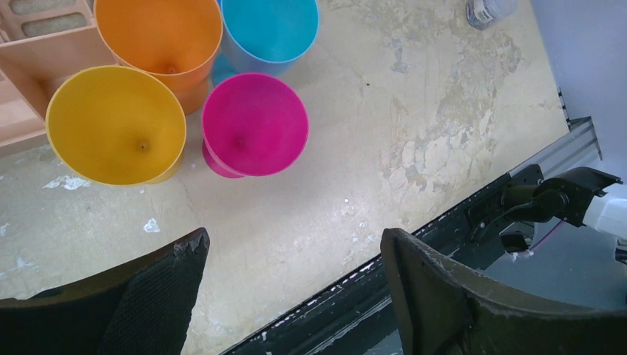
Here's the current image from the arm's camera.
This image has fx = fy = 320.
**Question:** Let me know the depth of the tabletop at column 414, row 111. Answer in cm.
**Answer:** About 50.7 centimetres

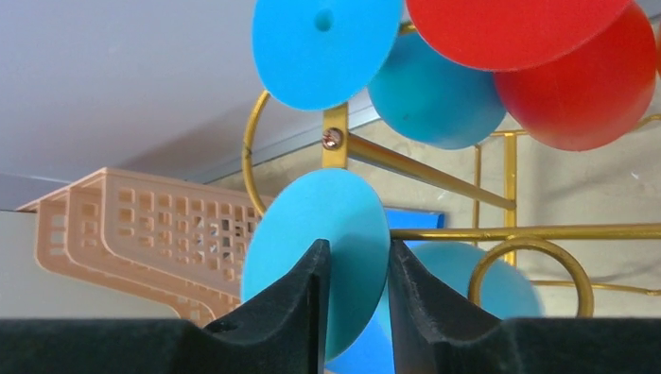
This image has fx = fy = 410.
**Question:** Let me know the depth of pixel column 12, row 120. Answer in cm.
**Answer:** About 53.2 centimetres

